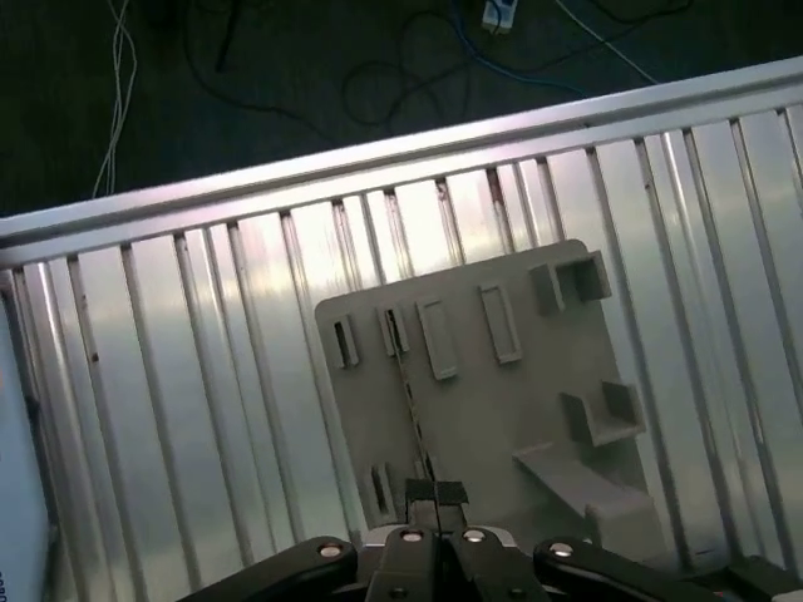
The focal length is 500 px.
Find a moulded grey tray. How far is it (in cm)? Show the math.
Pixel: (528, 417)
Edge pixels: (353, 461), (634, 393)
Size in pixels = √((634 - 353)² + (461 - 393)²) = 289 px
Real size ≈ 19.8 cm
Distance = focal length · real size / size in pixels = 500 · 19.8 / 289 = 34.3 cm
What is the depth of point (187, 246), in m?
0.366
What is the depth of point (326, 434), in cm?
36.4
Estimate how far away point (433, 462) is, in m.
0.341
